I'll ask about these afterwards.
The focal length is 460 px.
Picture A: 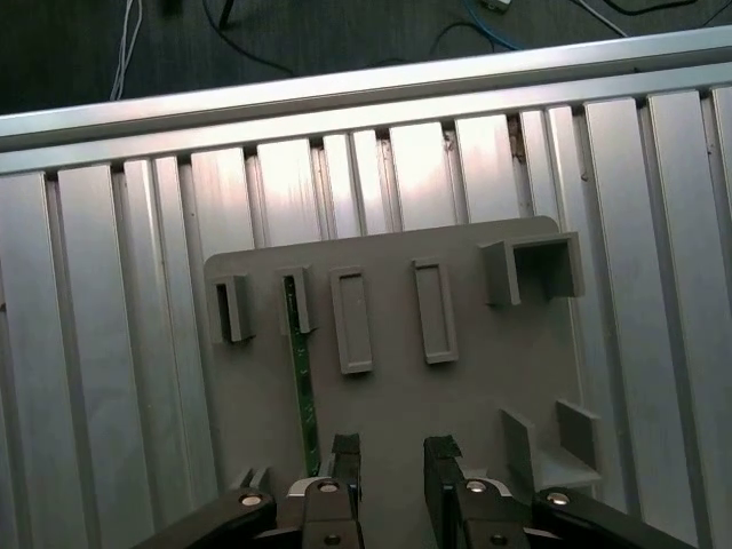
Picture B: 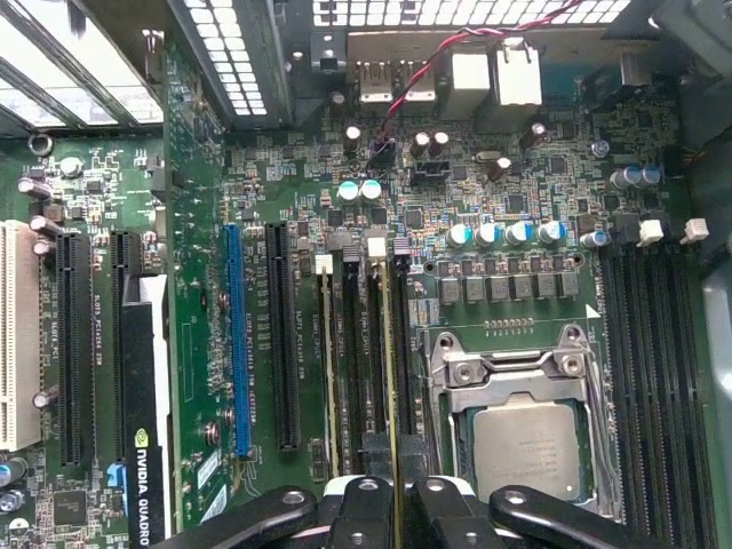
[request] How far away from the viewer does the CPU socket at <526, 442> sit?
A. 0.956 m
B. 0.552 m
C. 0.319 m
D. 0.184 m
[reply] D
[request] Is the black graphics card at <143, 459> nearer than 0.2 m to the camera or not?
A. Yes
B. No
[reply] A
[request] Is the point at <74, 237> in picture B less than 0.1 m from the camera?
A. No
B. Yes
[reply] A
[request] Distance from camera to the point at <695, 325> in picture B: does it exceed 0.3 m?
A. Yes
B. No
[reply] B
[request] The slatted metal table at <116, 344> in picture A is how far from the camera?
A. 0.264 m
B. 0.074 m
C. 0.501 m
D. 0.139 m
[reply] A
